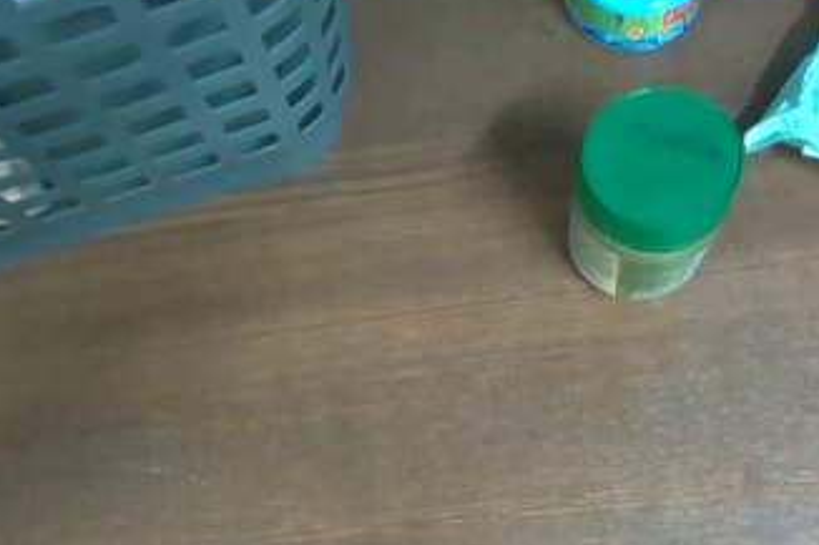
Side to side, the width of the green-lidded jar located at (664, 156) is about 2.4 inches.
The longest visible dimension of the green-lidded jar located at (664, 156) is 3.8 inches.
